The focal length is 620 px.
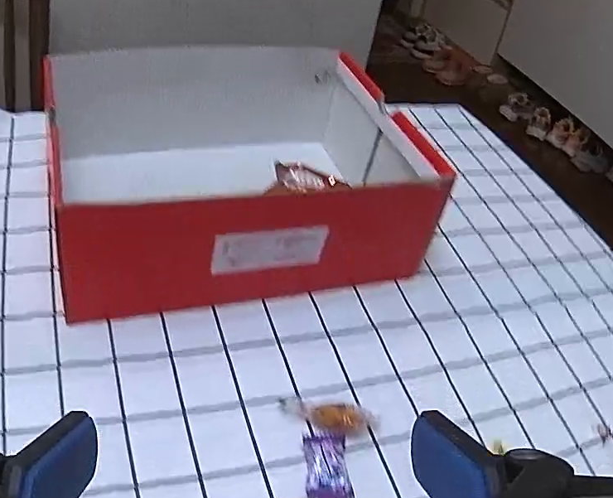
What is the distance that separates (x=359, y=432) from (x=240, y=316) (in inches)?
4.70

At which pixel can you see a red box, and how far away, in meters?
(254, 244), 0.406 meters

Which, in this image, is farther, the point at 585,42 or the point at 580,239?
the point at 585,42

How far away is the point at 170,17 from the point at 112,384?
103.8 centimetres

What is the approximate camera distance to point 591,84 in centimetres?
219.7

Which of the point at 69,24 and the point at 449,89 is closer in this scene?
the point at 69,24

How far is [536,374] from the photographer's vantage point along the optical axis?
0.453 metres

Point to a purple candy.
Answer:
(326, 469)

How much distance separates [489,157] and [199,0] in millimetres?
799

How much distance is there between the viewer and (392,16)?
10.259 ft

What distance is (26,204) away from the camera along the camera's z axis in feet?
1.588

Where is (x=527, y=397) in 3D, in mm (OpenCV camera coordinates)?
(167, 109, 435)

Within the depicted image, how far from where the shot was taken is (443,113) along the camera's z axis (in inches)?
29.55

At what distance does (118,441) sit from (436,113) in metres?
0.566

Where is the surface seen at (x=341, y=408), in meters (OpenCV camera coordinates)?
(0.023, 0.098, 0.374)

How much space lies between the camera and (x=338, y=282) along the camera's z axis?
0.474 m

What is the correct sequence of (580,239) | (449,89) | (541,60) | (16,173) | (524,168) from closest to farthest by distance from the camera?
(16,173)
(580,239)
(524,168)
(541,60)
(449,89)

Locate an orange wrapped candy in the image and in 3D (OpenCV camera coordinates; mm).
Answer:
(333, 415), at (17, 102, 371)

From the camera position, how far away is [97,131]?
52.8cm

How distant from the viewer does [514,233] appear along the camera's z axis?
1.938ft
